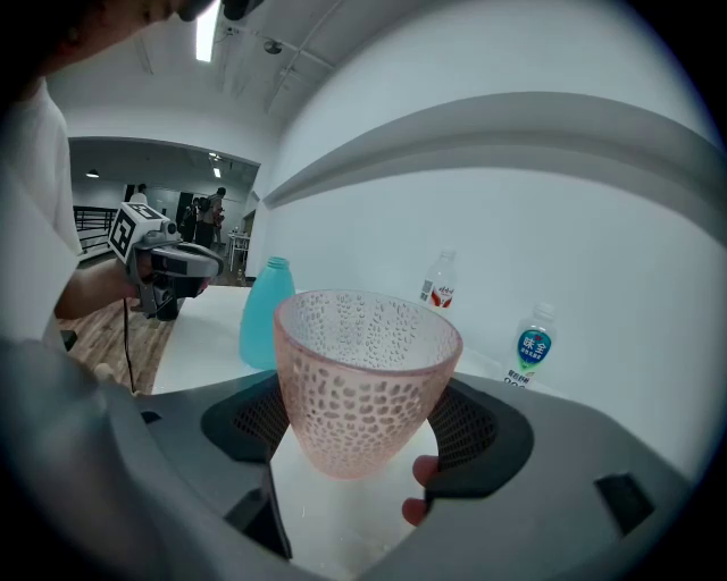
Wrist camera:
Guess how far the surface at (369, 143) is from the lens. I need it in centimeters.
69.1 cm.
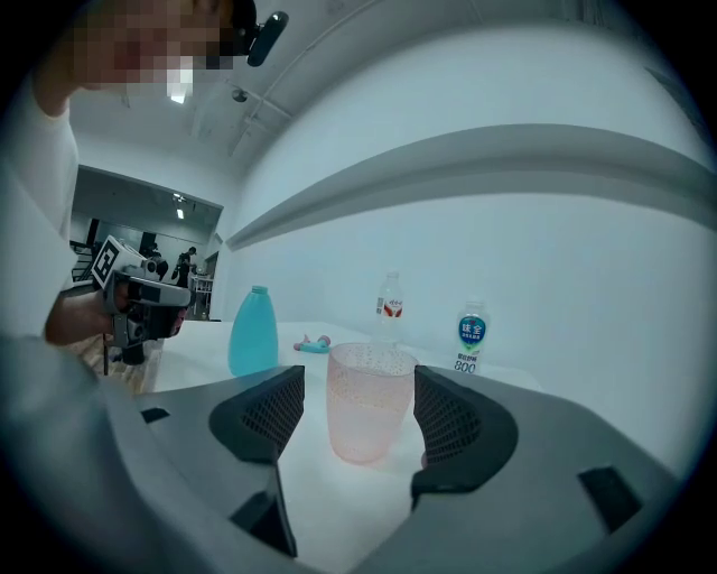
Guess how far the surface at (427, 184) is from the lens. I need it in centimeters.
60.9 cm.
